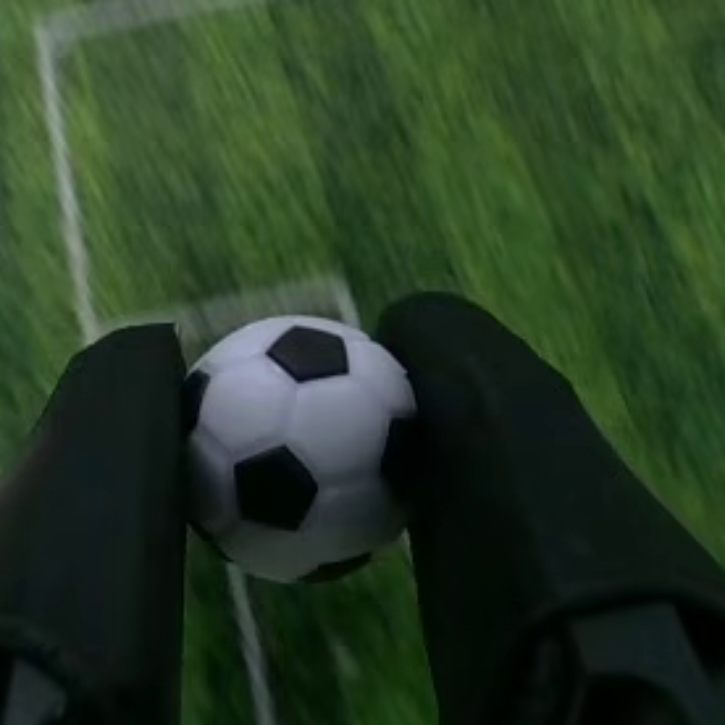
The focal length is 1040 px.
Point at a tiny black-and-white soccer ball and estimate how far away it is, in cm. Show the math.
Position in the image: (298, 439)
Edges: (302, 316), (302, 579)
Span in pixels = 579 − 316 = 263 px
Actual span ≈ 2.2 cm
Depth = focal length × actual span / span in pixels = 1040 × 2.2 / 263 = 8.7 cm
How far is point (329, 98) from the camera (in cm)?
14.3
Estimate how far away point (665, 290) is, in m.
0.126
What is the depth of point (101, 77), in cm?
14.6
